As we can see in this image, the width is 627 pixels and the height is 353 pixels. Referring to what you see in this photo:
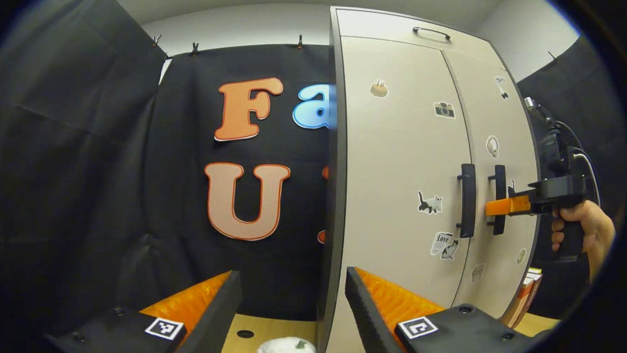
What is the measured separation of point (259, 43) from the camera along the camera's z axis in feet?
3.29

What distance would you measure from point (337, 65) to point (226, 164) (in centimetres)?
58.1

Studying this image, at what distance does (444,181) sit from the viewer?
35.9cm

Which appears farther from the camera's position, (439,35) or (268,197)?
(268,197)

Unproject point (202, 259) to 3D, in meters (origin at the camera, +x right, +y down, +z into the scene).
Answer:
(-0.439, 0.388, 0.756)

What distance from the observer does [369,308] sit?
0.09 m

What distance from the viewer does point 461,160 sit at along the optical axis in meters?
0.36

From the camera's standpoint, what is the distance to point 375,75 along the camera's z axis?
400mm

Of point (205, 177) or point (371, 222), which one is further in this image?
point (205, 177)

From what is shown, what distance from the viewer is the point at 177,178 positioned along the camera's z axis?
76.1 centimetres

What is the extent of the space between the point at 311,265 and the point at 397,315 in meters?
0.75

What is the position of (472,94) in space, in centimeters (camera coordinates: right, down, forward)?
(37.8, -20.9, 38.6)

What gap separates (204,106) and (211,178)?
0.36 metres

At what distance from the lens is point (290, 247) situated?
76.9 cm

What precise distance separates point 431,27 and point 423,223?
1.987ft

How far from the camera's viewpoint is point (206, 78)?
85.0 cm

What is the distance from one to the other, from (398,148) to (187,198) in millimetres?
776

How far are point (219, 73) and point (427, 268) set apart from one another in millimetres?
1118

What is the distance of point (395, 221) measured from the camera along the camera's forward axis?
13.94 inches

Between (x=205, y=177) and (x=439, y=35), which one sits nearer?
(x=439, y=35)

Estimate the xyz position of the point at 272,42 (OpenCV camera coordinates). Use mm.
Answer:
(-204, -841, 1005)
